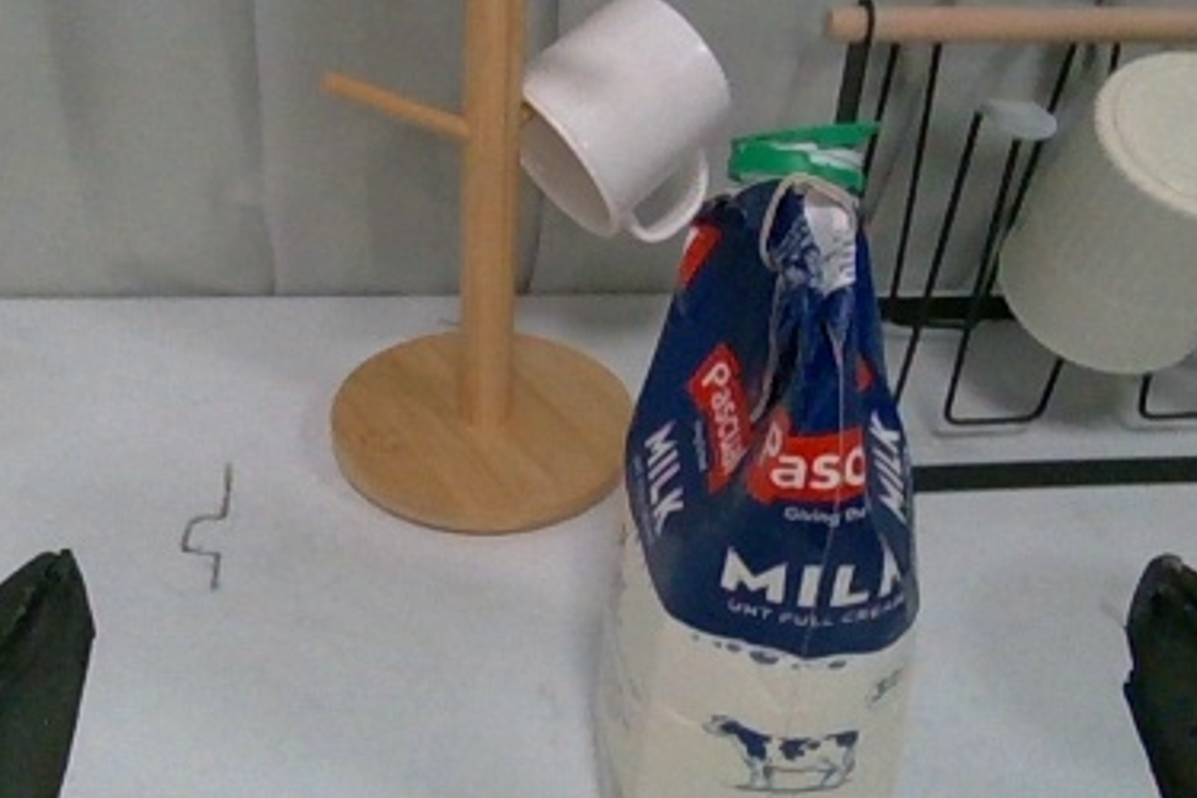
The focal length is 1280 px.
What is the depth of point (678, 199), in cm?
50.0
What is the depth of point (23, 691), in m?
0.087
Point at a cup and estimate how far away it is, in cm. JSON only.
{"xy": [630, 94], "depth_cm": 44.9}
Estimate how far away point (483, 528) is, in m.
0.468
